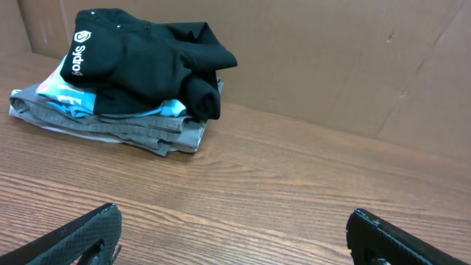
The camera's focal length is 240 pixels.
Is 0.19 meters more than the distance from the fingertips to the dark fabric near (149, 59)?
No
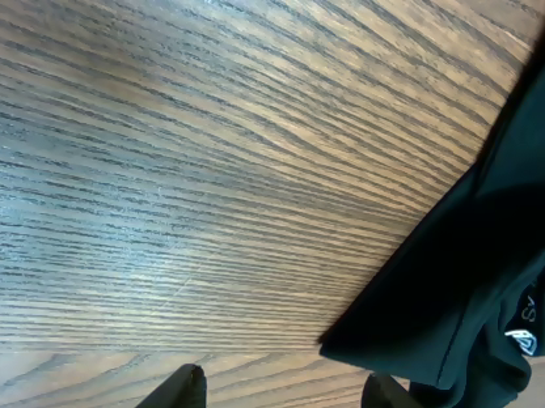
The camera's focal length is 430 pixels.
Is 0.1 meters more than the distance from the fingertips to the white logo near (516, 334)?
No
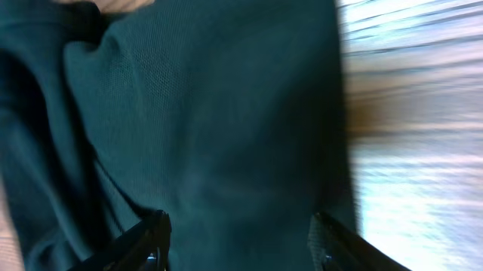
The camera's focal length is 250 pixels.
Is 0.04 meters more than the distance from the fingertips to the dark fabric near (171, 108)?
No
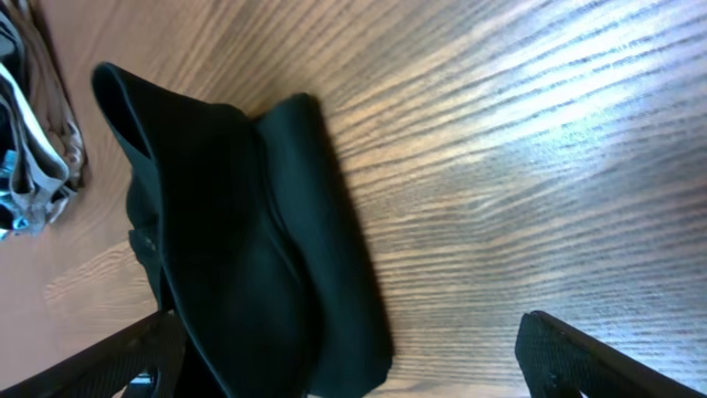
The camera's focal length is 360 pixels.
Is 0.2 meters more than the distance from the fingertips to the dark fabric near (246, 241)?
Yes
